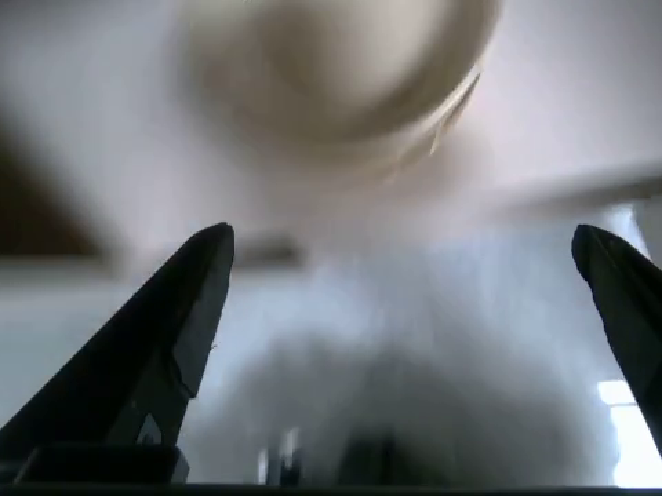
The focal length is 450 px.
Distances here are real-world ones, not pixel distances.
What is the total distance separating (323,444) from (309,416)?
0.160 feet

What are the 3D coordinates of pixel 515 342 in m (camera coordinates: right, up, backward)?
(0.271, -0.139, -0.638)

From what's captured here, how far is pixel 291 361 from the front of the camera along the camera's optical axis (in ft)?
2.48

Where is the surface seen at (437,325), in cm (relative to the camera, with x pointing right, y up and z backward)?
(16.5, -12.0, -67.9)

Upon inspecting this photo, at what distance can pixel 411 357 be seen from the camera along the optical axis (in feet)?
2.26

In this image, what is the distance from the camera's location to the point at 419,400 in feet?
2.24

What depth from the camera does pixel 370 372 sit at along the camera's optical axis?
0.71 meters

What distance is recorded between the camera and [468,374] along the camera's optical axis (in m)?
0.66

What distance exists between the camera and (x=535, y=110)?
24.1cm

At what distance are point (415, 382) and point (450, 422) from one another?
0.08 metres

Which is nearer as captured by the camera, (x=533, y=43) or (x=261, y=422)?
(x=533, y=43)

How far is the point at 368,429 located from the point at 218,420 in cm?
26.8

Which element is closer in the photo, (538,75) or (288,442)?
(538,75)

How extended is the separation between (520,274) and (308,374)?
37.3cm

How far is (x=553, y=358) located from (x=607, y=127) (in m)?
0.48

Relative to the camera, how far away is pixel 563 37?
0.23 meters

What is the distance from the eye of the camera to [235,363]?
0.79m

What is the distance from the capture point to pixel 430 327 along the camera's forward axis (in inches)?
26.86

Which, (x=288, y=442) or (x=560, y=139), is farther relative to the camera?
(x=288, y=442)

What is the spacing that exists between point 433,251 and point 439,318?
104 millimetres

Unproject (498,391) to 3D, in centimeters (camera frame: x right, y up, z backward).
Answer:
(24.8, -21.3, -64.2)
